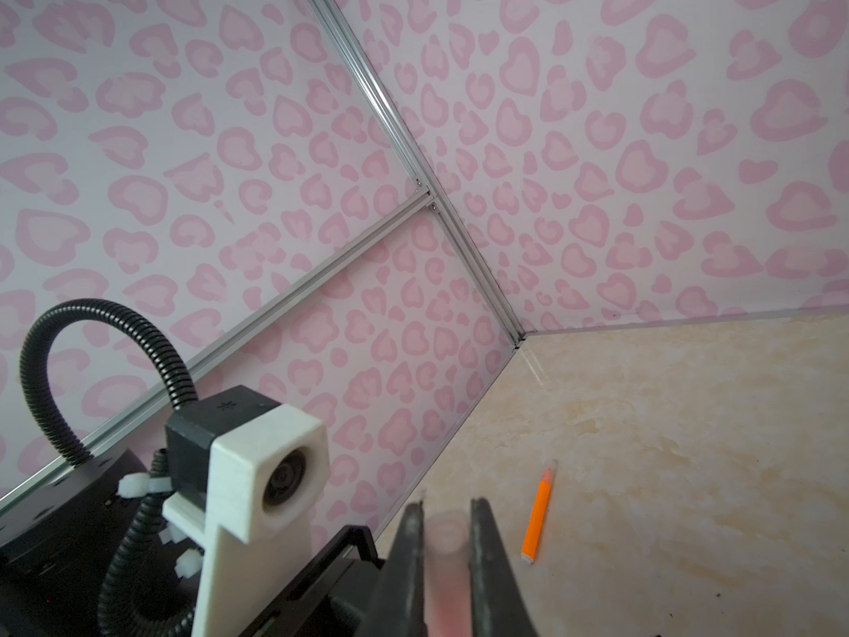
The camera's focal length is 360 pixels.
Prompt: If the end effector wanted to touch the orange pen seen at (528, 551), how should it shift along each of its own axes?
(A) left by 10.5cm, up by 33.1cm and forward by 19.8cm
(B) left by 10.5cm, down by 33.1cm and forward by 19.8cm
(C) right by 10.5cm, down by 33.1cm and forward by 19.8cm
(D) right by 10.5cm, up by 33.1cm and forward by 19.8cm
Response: C

